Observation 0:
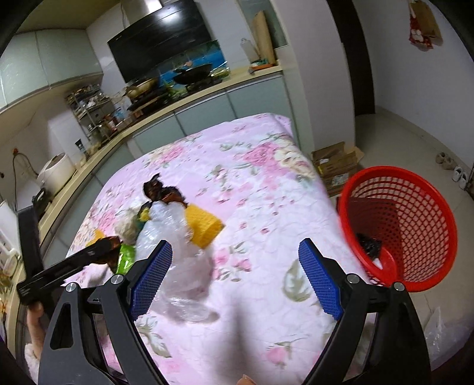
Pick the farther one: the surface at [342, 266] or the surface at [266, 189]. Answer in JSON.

{"estimate": "surface at [266, 189]"}

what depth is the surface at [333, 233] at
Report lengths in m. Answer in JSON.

{"estimate_m": 0.173}

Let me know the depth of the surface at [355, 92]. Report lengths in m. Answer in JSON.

{"estimate_m": 1.507}

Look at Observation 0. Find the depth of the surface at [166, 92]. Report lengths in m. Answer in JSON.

{"estimate_m": 1.312}

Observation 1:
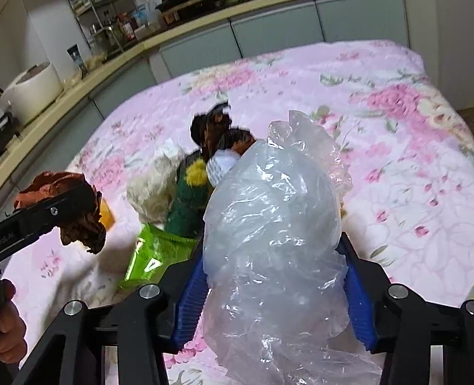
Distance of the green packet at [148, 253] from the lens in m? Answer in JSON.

{"estimate_m": 0.178}

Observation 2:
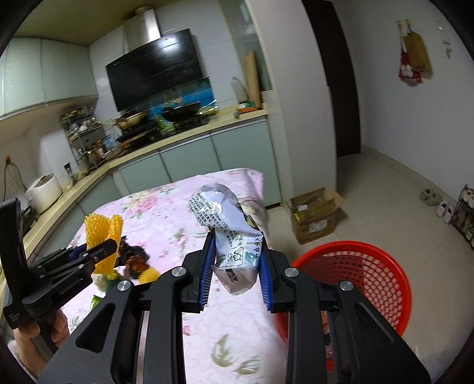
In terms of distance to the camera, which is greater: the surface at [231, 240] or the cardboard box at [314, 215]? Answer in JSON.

{"estimate": "cardboard box at [314, 215]"}

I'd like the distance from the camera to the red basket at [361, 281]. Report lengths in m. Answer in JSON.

{"estimate_m": 0.242}

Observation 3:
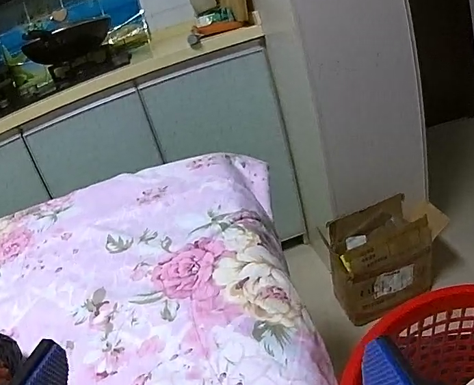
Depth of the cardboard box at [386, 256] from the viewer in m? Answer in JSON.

{"estimate_m": 1.024}

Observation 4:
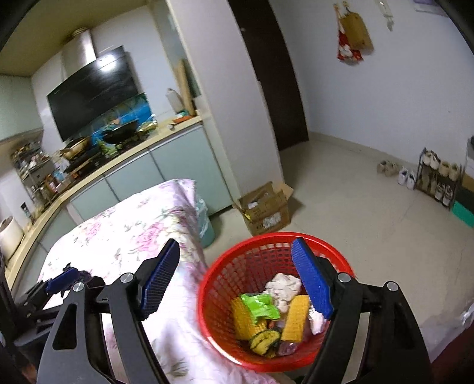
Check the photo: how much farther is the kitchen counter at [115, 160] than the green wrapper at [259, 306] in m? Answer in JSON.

{"estimate_m": 0.737}

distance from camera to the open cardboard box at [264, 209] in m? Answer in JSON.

{"estimate_m": 1.046}

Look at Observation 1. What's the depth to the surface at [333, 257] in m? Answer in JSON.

{"estimate_m": 0.093}

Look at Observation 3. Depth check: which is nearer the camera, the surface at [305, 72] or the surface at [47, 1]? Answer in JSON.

{"estimate": "surface at [305, 72]"}

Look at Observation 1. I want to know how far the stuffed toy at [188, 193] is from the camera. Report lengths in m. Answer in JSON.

{"estimate_m": 0.202}

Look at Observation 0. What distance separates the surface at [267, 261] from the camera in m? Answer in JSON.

{"estimate_m": 0.178}

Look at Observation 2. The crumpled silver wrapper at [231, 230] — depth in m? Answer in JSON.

{"estimate_m": 0.112}

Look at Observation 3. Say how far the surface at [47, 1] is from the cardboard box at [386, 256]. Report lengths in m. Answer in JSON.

{"estimate_m": 1.506}

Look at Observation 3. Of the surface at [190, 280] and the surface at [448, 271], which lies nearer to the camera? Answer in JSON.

{"estimate": "surface at [190, 280]"}

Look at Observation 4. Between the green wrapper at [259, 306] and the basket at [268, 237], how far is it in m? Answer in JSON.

{"estimate_m": 0.113}

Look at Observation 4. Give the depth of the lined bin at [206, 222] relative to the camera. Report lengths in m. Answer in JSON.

{"estimate_m": 1.149}

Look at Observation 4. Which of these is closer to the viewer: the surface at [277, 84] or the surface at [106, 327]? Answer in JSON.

{"estimate": "surface at [106, 327]"}

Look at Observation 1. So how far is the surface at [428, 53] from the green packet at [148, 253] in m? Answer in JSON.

{"estimate_m": 1.082}

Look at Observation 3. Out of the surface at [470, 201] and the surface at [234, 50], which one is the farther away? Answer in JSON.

{"estimate": "surface at [470, 201]"}

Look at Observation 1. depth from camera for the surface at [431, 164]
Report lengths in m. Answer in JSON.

{"estimate_m": 0.177}

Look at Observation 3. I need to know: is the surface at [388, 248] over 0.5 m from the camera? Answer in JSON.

{"estimate": true}

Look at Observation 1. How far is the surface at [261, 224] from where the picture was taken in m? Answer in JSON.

{"estimate_m": 0.092}

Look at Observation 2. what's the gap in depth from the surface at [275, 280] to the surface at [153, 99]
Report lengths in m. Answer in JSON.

{"estimate_m": 1.319}

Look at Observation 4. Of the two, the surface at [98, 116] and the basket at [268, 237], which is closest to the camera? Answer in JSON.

{"estimate": "basket at [268, 237]"}

